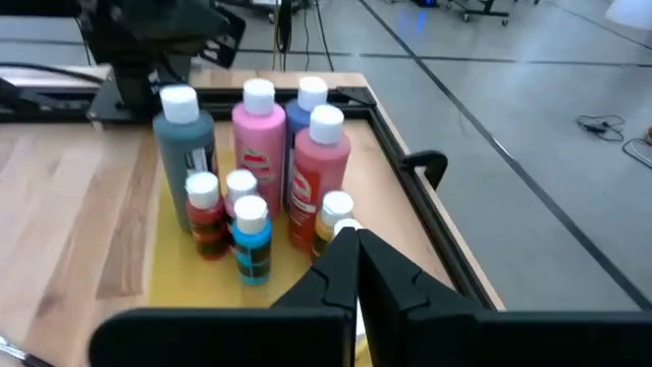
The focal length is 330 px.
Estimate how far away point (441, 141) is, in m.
2.187
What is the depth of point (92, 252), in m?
0.339
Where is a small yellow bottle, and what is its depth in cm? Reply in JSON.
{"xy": [338, 200], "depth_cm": 29.3}
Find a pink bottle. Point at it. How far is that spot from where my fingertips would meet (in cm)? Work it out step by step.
Where the fingertips would meet: pixel (358, 242), depth ≈ 10.9 cm
Pink bottle: pixel (259, 115), depth ≈ 30.7 cm
Forward = object depth - fingertip depth = 30.7 - 10.9 = 19.8 cm
Right of the fingertips ≈ -7.2 cm
Down from the fingertips ≈ -8.3 cm
Straight-line distance = sqrt(forward^2 + right^2 + down^2) = sqrt(19.8^2 + (-7.2)^2 + (-8.3)^2) = 22.6 cm
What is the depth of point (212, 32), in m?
0.297
